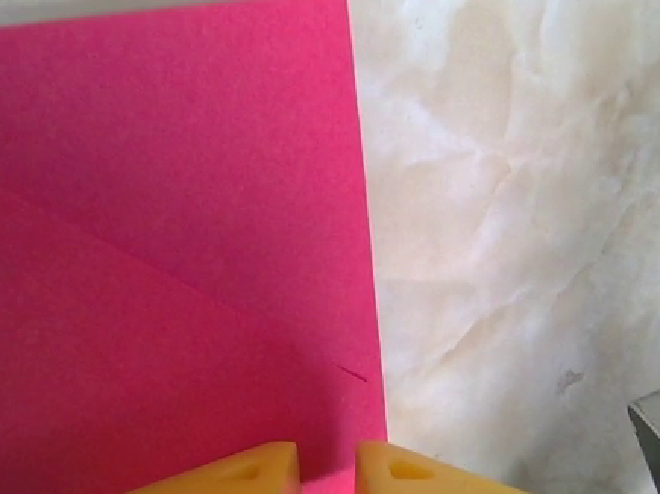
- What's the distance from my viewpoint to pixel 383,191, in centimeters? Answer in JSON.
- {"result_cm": 9.4}
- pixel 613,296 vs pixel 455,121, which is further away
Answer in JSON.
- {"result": "pixel 613,296"}
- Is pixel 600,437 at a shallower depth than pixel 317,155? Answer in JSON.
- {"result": false}
